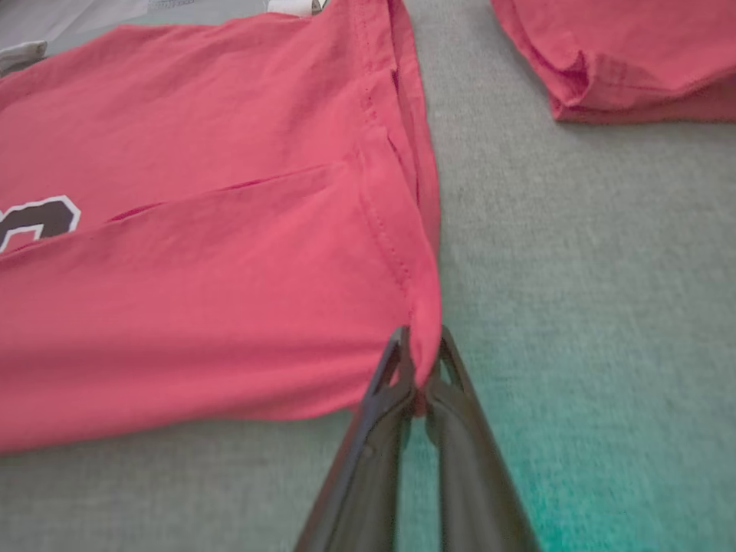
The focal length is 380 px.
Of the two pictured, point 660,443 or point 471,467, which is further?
point 660,443

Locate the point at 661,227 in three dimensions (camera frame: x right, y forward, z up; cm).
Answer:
(9.9, 11.7, 1.7)

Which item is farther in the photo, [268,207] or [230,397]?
[268,207]

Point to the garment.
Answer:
(192, 291)

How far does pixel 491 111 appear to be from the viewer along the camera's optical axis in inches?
6.30

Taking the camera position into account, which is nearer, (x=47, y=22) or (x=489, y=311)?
(x=489, y=311)

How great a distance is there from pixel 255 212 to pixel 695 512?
16.2 centimetres

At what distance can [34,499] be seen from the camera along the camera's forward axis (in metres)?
0.117

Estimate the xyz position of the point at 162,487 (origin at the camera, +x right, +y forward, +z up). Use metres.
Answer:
(-0.059, 0.110, -0.061)

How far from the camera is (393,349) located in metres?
0.093

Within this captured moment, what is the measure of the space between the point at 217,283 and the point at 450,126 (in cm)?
11.0

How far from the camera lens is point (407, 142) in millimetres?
147

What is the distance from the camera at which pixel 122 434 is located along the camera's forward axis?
120mm

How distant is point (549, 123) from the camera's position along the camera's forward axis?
0.151 meters

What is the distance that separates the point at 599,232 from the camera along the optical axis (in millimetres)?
121

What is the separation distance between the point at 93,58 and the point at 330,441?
0.810ft

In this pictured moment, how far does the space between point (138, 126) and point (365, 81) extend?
0.108 metres

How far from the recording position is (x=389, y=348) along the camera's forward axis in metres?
0.093
